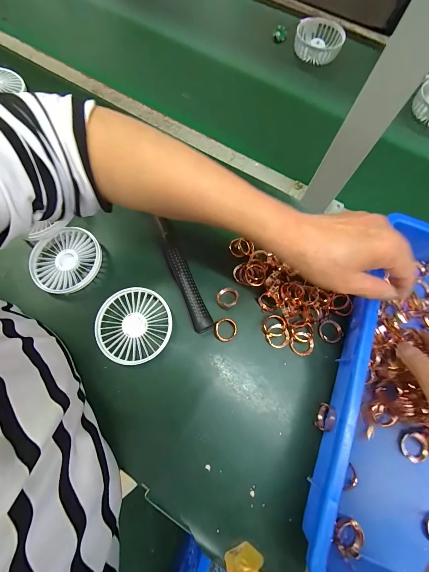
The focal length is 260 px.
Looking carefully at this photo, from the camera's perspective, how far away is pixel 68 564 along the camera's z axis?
0.173 m

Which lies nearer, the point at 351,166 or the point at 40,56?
the point at 351,166

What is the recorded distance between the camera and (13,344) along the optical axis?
215 millimetres

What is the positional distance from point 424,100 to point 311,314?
467 mm

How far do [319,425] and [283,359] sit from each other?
7.7cm

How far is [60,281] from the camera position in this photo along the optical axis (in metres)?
0.329

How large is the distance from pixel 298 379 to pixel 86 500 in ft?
0.760

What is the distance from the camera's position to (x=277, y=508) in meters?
0.265

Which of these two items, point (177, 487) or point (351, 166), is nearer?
point (177, 487)

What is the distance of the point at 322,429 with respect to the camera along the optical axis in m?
0.282

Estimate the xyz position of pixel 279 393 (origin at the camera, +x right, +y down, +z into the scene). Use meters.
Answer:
(0.076, 0.126, 0.304)

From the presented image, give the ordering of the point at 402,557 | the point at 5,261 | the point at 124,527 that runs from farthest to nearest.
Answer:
the point at 124,527, the point at 5,261, the point at 402,557

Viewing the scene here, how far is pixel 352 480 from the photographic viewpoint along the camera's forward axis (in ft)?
0.876

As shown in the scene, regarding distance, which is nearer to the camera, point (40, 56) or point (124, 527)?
point (40, 56)

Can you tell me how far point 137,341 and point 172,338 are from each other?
42 mm

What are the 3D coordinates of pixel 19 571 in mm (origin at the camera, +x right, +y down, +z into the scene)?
(-113, 165, 151)

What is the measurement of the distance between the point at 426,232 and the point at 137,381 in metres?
0.386

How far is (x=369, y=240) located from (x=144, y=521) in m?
1.153

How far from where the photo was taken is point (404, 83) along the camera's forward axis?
0.717ft

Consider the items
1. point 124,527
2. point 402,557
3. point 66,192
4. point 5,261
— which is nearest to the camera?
point 66,192

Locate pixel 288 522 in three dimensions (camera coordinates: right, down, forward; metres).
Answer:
(0.074, 0.238, 0.261)

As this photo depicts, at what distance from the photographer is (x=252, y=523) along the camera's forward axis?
26.1cm

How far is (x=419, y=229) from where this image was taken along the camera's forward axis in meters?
0.314
